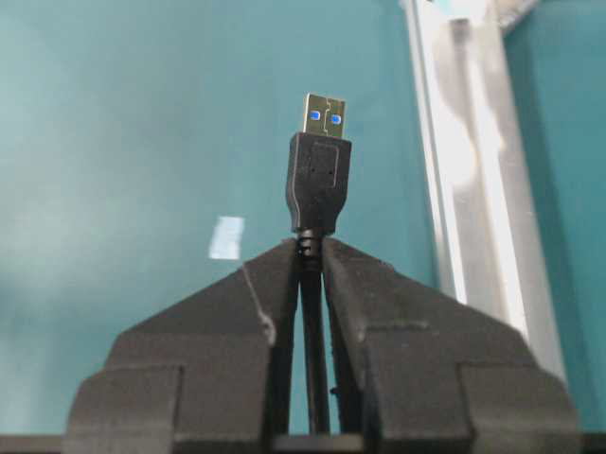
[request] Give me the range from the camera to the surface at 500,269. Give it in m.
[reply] I'd say 0.211 m.
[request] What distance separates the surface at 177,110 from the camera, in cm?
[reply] About 26.2 cm from the camera.
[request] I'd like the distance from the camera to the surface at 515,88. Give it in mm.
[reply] Somewhere near 256 mm.
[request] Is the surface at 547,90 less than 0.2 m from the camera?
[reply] Nope
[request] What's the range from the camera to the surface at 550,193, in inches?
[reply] About 9.5 in from the camera.
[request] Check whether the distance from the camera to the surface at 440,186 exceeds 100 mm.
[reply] Yep
